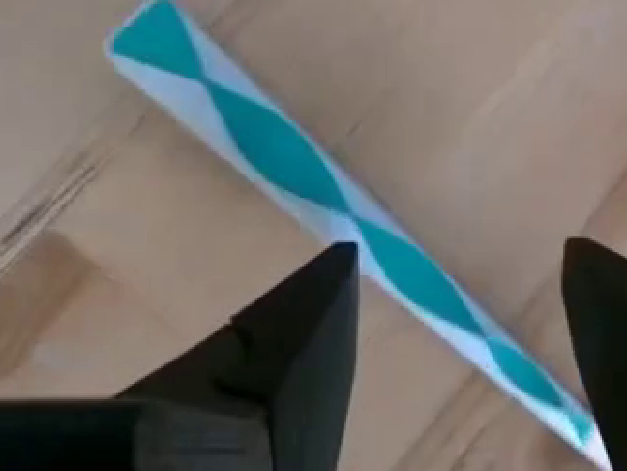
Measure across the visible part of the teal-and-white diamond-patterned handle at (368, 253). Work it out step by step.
True size: about 11.7 cm
Opposite edges: (129, 20), (554, 433)
Apparent size = sqrt((554 - 129)^2 + (433 - 20)^2) = 593 px
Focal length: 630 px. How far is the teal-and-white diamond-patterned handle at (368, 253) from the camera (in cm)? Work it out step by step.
Distance from the camera = focal length * true size / apparent size = 630 * 11.7 / 593 = 12.4 cm
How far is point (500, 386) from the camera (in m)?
0.130
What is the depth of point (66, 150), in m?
0.113
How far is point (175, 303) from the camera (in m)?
0.118
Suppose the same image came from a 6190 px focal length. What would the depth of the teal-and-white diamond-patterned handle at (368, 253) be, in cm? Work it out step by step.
Distance from the camera = focal length * true size / apparent size = 6190 * 11.7 / 593 = 122.1 cm
